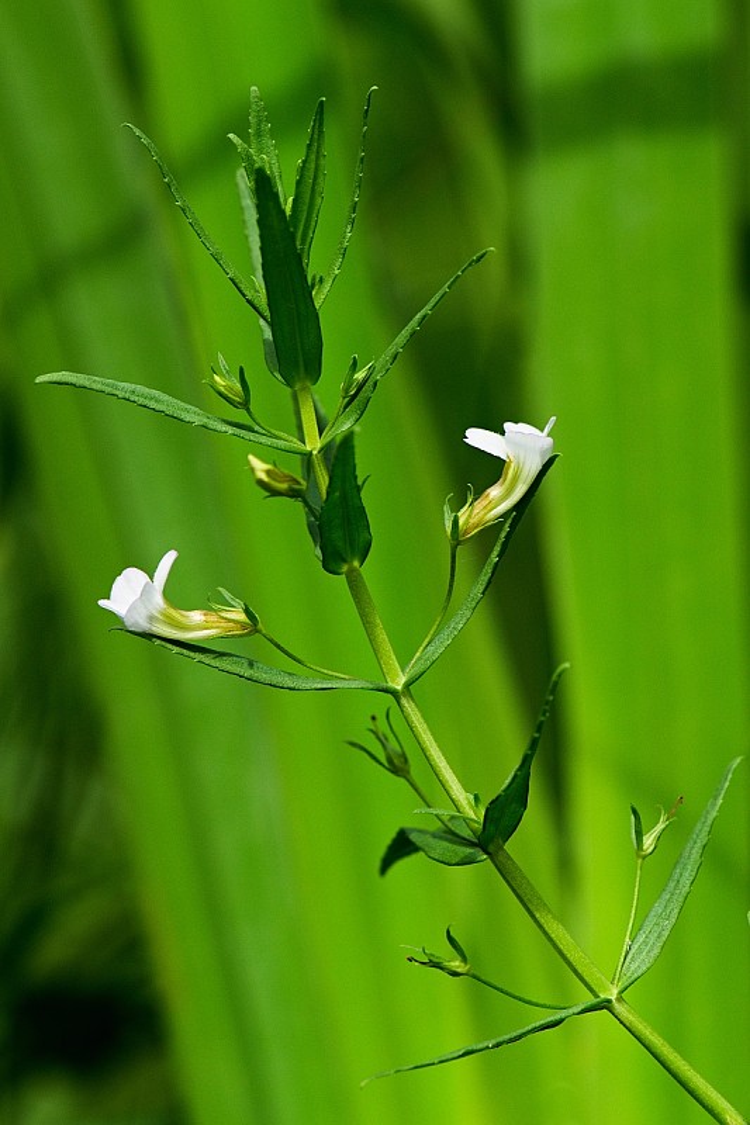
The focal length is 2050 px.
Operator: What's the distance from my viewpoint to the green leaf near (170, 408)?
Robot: 6.0 inches
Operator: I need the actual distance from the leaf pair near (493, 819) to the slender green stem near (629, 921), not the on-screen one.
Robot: 0.6 inches
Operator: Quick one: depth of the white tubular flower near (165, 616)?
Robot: 6.3 inches
